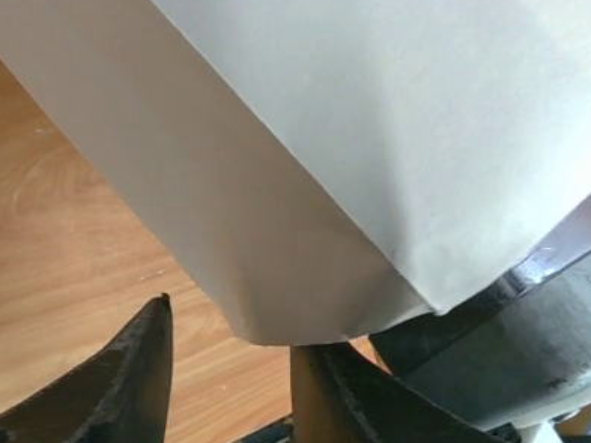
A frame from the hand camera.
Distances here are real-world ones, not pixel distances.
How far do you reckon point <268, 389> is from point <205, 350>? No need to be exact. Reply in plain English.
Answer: A string stretched from point <268, 389> to point <205, 350> would measure 6 cm.
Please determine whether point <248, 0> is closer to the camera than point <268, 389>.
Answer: Yes.
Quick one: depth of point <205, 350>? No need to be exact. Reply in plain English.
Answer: The photo places point <205, 350> at a depth of 35 cm.
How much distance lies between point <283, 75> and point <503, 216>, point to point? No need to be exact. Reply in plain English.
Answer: Between point <283, 75> and point <503, 216>, the distance is 5 cm.
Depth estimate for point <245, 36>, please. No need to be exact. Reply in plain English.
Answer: Looking through the camera, point <245, 36> is about 11 cm away.
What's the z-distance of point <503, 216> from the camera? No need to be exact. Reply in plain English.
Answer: In this image, the depth of point <503, 216> is roughly 12 cm.
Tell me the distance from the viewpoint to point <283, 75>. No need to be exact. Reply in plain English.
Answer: The depth of point <283, 75> is 11 cm.
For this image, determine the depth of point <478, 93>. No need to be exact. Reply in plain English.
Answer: In this image, the depth of point <478, 93> is roughly 11 cm.
